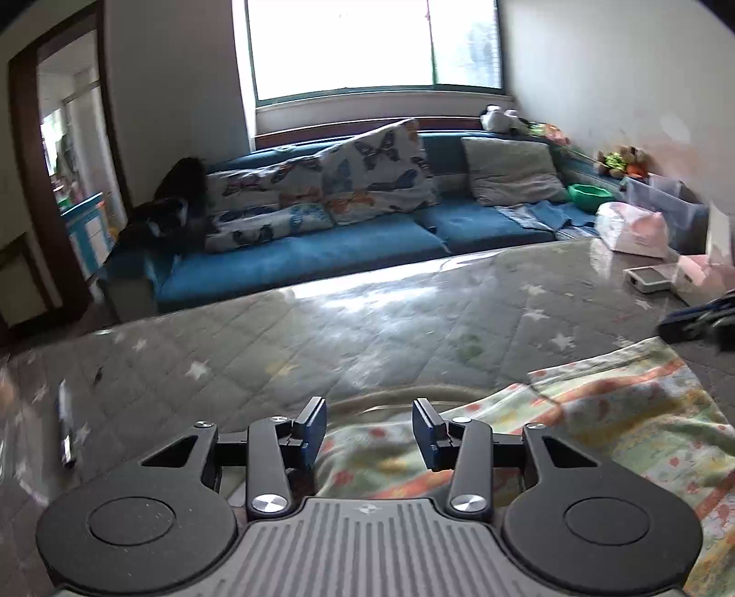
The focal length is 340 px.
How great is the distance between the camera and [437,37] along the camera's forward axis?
196.0 cm

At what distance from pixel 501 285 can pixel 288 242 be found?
1.169m

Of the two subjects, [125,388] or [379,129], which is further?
[379,129]

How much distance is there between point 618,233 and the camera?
16.30 inches

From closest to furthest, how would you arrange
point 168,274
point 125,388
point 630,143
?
1. point 125,388
2. point 168,274
3. point 630,143

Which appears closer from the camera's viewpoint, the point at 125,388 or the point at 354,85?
the point at 125,388

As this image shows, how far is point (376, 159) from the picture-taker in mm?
1578

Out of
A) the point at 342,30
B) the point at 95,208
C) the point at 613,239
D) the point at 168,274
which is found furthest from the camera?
the point at 95,208

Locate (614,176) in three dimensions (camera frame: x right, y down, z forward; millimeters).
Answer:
(1382, -829, 1439)

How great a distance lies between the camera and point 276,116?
2001 mm

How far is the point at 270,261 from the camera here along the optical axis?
1251mm

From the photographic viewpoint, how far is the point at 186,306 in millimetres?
1102

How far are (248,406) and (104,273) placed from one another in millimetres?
1176

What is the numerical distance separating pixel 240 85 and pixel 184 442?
194.4 centimetres

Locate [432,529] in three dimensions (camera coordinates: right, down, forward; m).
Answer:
(0.011, 0.037, 0.053)

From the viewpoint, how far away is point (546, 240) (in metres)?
1.323

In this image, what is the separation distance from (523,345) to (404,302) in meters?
0.130

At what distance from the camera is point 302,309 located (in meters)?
0.358

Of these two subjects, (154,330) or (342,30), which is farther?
(342,30)

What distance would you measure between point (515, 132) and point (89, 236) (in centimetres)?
352.8

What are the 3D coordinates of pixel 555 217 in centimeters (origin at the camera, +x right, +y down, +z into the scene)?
(87.5, -49.8, 140.1)

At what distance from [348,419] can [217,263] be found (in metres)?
1.260

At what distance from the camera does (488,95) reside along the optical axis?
7.235 feet
